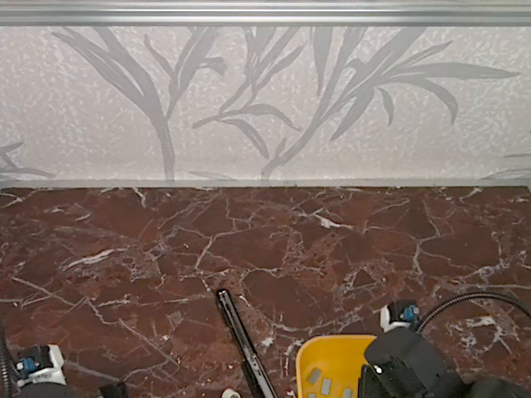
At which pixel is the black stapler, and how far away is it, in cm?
(263, 391), 91.7 cm
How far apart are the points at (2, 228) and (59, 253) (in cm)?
13.9
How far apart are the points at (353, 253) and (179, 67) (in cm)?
47.5
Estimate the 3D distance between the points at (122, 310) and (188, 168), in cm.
35.7
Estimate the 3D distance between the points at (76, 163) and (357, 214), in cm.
59.3
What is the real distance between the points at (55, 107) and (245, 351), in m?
0.588
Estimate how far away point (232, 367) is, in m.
0.974
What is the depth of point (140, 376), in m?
0.966
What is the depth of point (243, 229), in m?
1.167
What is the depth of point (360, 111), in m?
1.155
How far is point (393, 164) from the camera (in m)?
1.252
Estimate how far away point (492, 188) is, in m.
1.247
